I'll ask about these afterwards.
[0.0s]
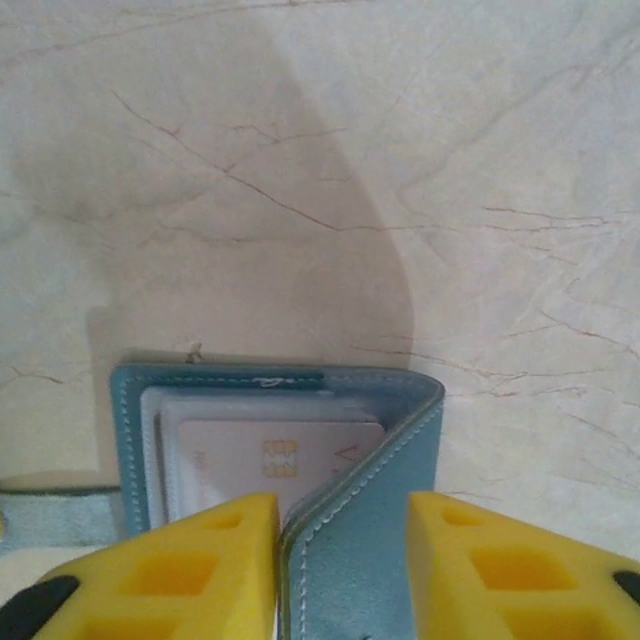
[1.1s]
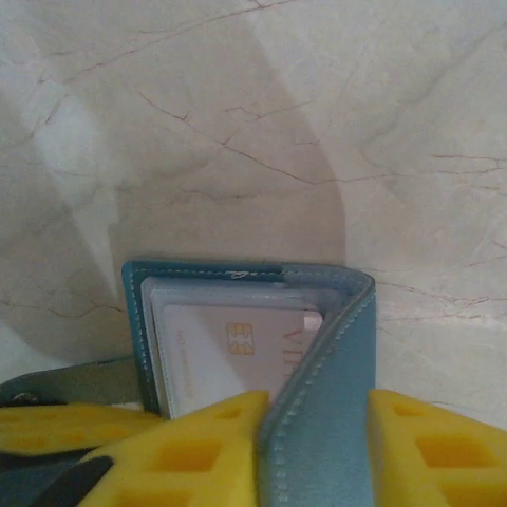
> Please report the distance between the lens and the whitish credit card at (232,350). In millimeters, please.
roughly 138mm
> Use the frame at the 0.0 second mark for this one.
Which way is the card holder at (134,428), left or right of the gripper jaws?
left
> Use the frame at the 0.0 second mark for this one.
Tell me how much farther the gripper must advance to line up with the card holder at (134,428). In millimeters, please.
roughly 49mm
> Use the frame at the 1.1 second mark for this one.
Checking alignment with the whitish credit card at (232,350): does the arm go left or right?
left
